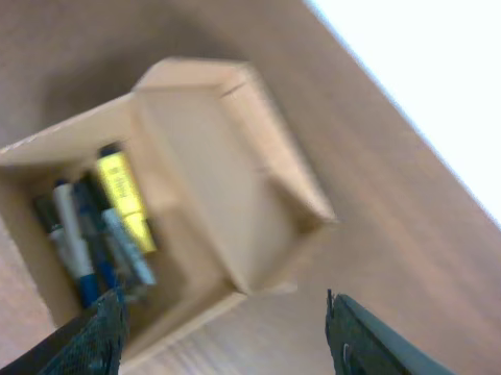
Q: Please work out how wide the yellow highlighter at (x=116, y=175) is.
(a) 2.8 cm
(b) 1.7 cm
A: a
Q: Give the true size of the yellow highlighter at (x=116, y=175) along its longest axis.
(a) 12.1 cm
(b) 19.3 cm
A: a
